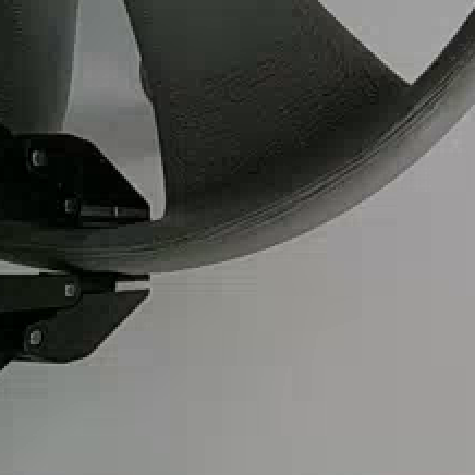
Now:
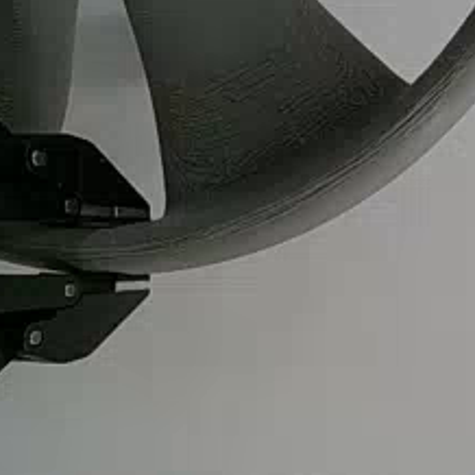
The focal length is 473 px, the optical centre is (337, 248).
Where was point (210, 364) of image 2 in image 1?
[205, 384]
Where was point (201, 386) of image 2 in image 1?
[197, 402]
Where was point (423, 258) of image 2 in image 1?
[376, 302]
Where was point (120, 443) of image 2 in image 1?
[129, 447]
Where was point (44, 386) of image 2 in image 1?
[68, 401]
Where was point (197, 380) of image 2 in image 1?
[194, 396]
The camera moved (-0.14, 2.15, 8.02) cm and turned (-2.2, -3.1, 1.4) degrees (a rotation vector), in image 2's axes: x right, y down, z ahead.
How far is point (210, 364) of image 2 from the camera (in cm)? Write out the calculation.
Same point in image 1: (205, 384)
Lens distortion: small
Without the rotation = (205, 384) rotated by (2.2, 3.1, -1.4) degrees = (236, 366)
Shift in x = 236 − 210 = 26 px
Pixels from centre = 236 − 337 = -101 px
Depth = (focal length × move right − pixels from centre × move ahead) / shift = (473 × (-0.14) − (-101) × 8.02) / 26 = (-66.22 − (-810.02)) / 26 = 743.8 / 26 = 28.6 cm
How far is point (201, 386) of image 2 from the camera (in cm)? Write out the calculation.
Same point in image 1: (197, 402)
Lens distortion: small
Without the rotation = (197, 402) rotated by (2.2, 3.1, -1.4) degrees = (229, 383)
Shift in x = 229 − 201 = 28 px
Pixels from centre = 229 − 337 = -108 px
Depth = (focal length × move right − pixels from centre × move ahead) / shift = (473 × (-0.14) − (-108) × 8.02) / 28 = (-66.22 − (-866.16)) / 28 = 799.94 / 28 = 28.6 cm
